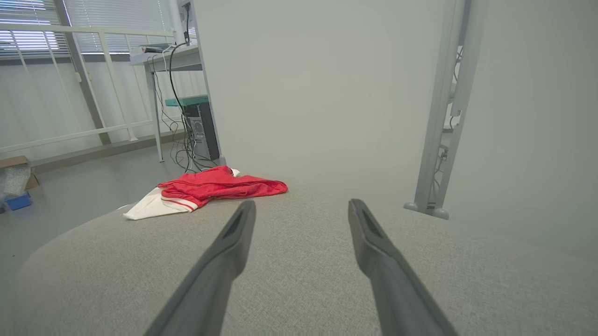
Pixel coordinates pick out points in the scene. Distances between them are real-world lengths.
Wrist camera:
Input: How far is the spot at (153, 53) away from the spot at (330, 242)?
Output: 162.7 centimetres
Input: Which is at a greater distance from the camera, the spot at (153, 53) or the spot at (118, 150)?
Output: the spot at (118, 150)
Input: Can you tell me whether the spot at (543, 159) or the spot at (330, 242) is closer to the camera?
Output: the spot at (330, 242)
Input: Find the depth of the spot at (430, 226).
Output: 34.8 centimetres
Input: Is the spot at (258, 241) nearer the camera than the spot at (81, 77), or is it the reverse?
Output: the spot at (258, 241)
